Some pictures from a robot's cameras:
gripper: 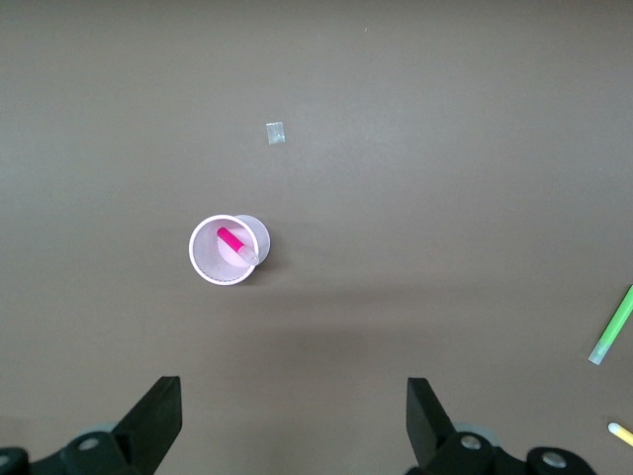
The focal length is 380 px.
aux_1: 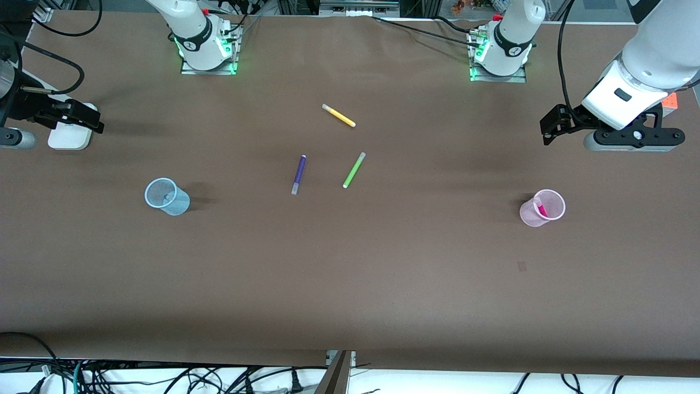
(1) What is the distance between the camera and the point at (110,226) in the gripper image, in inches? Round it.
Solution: 23
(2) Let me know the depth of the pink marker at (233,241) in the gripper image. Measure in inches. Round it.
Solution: 21
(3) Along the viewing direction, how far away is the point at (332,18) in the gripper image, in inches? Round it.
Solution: 21
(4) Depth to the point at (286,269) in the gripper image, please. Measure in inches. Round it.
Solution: 23
